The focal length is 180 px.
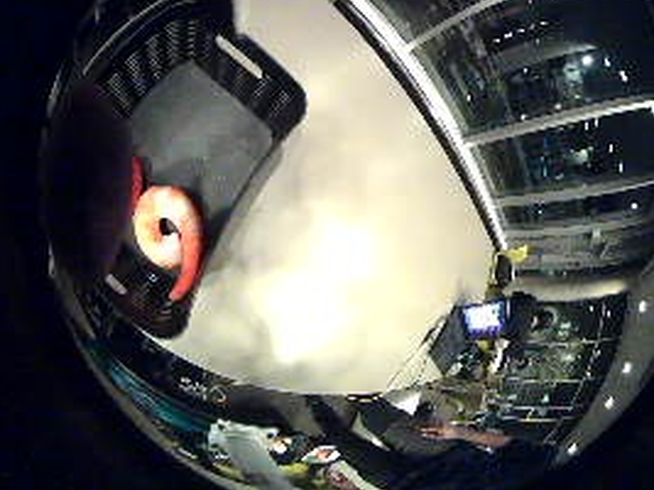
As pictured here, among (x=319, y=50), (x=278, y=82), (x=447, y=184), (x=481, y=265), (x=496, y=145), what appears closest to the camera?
(x=278, y=82)

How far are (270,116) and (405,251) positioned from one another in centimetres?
48.6

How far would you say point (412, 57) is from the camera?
91.5cm

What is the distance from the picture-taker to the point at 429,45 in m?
0.825

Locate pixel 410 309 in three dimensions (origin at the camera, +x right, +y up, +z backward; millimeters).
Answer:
(255, -224, -566)

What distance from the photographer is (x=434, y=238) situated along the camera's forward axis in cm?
60.1

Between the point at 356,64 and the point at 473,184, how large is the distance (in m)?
2.084

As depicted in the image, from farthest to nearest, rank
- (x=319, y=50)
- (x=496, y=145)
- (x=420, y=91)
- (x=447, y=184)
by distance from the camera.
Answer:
(x=496, y=145)
(x=420, y=91)
(x=447, y=184)
(x=319, y=50)

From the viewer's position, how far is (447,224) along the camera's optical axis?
64.3 cm

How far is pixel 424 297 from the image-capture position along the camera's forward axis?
0.602 meters

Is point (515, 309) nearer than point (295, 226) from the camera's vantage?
No

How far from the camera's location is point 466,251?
76.8 cm

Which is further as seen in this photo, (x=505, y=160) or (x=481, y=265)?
(x=505, y=160)

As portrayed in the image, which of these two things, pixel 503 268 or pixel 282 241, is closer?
pixel 282 241

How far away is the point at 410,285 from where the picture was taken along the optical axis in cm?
55.2

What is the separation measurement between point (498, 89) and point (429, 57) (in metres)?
0.789

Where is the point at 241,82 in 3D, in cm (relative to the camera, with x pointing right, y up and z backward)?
(-16.2, 24.7, -21.8)

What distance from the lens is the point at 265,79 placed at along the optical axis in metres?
0.199

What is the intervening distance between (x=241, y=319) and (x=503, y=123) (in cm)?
241.1

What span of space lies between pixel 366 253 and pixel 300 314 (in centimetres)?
20.4

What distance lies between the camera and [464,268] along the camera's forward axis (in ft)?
2.508

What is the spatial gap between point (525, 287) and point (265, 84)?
5.647 meters

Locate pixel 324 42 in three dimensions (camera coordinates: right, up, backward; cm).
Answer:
(-4.4, 51.7, -30.0)
